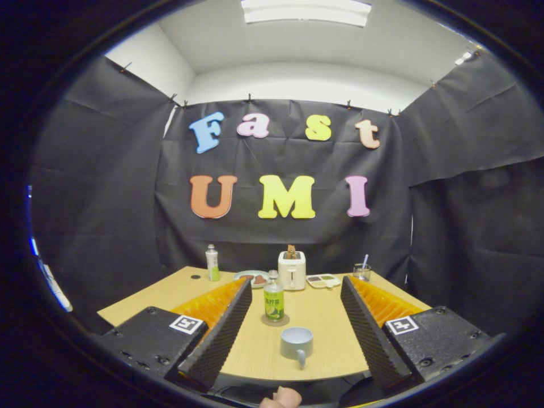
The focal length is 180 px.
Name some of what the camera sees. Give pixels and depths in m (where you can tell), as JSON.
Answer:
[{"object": "grey cup", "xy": [296, 342], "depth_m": 0.290}, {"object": "white toaster", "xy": [291, 270], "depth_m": 0.730}, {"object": "plate", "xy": [252, 277]}, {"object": "green-labelled juice bottle", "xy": [273, 299], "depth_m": 0.483}, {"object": "wooden table", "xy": [323, 317], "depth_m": 0.469}, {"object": "small tray", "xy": [323, 280], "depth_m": 0.798}]

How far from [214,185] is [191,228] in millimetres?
350

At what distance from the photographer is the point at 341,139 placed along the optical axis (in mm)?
1157

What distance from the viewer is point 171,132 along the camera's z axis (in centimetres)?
115.1

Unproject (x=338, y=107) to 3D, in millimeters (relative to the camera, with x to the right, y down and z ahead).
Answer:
(497, -901, 1200)

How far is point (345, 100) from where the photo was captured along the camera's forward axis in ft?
3.935

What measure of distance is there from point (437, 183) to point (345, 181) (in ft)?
2.040

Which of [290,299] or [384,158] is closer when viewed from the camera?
[290,299]

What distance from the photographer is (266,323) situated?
443mm

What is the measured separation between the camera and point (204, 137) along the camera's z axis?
47.11 inches

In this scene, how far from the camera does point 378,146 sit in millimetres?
1122

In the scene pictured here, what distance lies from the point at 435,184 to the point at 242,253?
129.1cm

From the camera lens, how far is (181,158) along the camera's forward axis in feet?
3.781

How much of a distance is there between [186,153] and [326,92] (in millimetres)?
1246

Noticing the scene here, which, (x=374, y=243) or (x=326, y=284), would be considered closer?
(x=326, y=284)

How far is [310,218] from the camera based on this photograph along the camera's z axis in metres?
1.082

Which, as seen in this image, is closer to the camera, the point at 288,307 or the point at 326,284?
the point at 288,307

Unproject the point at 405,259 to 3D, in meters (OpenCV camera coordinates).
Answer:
(0.920, 0.456, 0.971)
